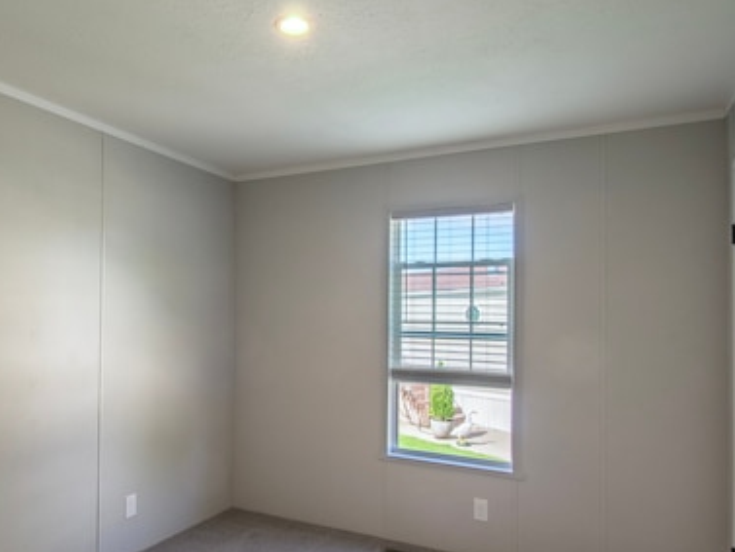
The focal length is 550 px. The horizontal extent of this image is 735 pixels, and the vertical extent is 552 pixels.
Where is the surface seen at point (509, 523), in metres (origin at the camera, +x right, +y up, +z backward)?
(0.82, -1.47, -3.29)

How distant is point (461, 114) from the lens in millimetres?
3014

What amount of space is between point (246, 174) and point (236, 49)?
1.95m

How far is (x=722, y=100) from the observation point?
116 inches

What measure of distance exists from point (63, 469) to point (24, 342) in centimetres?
72

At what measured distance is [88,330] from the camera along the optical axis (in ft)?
9.36

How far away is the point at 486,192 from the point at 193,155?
6.28 feet

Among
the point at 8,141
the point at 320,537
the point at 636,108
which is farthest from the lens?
the point at 320,537

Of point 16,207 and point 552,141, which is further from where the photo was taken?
point 552,141

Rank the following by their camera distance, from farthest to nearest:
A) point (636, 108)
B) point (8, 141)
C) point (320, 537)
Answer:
point (320, 537) > point (636, 108) > point (8, 141)

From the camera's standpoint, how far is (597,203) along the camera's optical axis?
327 centimetres

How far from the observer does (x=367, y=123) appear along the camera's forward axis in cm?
311

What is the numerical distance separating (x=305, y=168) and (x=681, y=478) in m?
2.90

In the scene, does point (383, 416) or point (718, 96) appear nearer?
point (718, 96)

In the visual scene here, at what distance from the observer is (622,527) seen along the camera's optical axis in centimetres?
309

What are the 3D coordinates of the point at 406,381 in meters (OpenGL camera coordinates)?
(0.24, -0.70, -3.64)

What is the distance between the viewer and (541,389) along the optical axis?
329cm

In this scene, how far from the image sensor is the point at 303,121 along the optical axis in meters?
3.05

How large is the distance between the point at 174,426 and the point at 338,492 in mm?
1209

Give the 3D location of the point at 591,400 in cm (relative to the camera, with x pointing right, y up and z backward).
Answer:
(122, -70, -319)

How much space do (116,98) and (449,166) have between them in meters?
2.01

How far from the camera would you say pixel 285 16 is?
1.97 meters

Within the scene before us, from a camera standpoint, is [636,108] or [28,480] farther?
[636,108]
